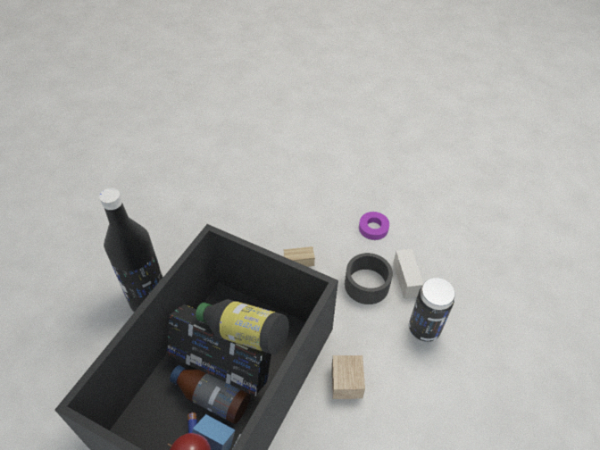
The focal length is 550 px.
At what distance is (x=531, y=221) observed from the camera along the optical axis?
1.23m

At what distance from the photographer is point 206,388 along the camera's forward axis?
920mm

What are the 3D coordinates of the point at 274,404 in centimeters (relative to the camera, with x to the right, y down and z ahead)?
(-3.8, 26.8, 82.7)

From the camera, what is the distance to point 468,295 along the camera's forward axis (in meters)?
1.10

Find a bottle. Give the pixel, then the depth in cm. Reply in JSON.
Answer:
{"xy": [129, 251], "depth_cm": 92.2}

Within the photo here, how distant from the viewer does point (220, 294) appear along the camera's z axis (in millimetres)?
1098

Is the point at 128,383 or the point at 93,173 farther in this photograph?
the point at 93,173

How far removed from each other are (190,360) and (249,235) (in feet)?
1.09

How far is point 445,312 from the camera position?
952 millimetres

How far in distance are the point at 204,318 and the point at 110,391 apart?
18.2cm

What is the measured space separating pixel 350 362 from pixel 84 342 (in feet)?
1.61

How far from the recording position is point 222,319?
0.86 metres

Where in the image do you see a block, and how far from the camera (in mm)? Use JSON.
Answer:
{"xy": [407, 273], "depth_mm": 1081}

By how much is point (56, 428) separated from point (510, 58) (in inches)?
58.92

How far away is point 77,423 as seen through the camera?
2.534 ft

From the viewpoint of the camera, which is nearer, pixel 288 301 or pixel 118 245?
pixel 118 245

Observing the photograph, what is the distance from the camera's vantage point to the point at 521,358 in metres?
1.02

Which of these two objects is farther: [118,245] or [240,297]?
[240,297]

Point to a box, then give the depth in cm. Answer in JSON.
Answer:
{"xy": [215, 353], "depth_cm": 91.8}

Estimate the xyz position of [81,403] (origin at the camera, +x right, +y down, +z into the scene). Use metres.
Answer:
(-0.318, 0.260, 0.817)
